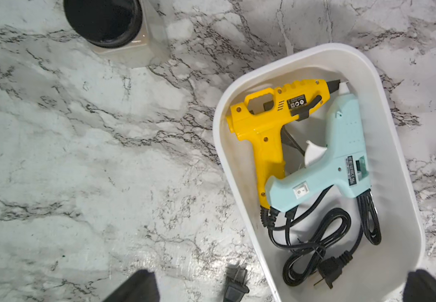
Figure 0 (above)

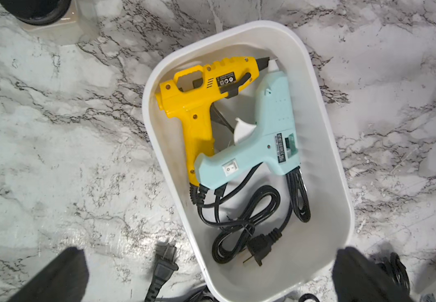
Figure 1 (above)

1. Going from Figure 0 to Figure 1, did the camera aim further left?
No
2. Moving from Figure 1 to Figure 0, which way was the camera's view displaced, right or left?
Left
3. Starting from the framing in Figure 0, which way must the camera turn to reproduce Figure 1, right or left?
Right
